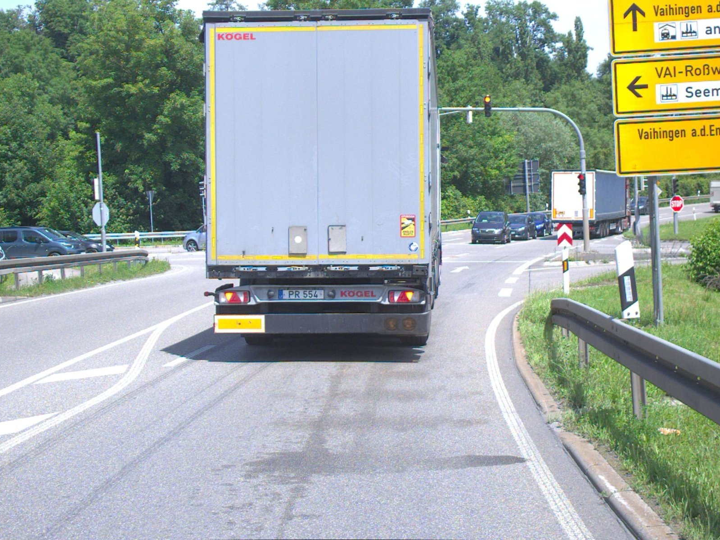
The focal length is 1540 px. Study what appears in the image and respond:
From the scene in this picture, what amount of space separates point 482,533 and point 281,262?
9.38 m

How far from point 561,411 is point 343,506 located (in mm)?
4637

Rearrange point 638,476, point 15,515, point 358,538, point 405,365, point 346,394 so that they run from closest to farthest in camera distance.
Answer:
point 358,538
point 15,515
point 638,476
point 346,394
point 405,365

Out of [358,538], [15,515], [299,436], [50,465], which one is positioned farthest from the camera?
[299,436]

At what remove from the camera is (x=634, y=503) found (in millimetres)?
8389

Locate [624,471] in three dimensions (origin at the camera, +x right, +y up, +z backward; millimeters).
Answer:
(1608, -1214, -9408)

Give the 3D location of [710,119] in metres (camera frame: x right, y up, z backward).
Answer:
(4.59, 1.97, -20.31)

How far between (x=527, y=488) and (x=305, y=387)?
19.6 feet

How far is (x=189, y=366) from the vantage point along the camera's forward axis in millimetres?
17354

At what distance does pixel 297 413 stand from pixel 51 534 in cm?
525

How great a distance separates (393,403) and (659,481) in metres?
5.14

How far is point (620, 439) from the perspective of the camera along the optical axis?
10.2 m

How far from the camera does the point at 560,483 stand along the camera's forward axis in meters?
9.47

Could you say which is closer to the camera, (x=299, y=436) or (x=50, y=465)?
(x=50, y=465)

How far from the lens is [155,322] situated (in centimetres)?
2459

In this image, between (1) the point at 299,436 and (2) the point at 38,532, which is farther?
(1) the point at 299,436

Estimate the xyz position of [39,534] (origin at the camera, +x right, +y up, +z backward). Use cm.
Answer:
(-162, -133, -778)

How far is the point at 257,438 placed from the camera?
1130 cm

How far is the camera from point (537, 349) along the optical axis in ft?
58.7

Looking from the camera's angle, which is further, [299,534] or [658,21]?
[658,21]

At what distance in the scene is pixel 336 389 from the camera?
1477 cm

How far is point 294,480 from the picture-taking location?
9469mm

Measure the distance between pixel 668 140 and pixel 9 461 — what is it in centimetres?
1237
